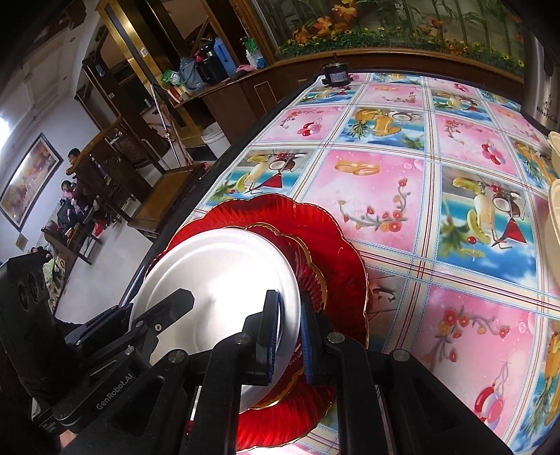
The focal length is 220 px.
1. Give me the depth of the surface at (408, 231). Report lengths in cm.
16.9 cm.
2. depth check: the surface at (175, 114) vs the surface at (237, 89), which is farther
The surface at (175, 114).
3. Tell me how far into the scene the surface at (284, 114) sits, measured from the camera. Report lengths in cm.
38.7 cm.
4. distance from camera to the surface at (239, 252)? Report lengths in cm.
15.2 cm.
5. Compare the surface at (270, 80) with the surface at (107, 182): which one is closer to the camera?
The surface at (270, 80).
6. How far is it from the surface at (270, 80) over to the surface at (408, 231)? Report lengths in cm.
143.8 cm.
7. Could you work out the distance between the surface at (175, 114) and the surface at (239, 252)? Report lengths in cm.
222.8 cm.
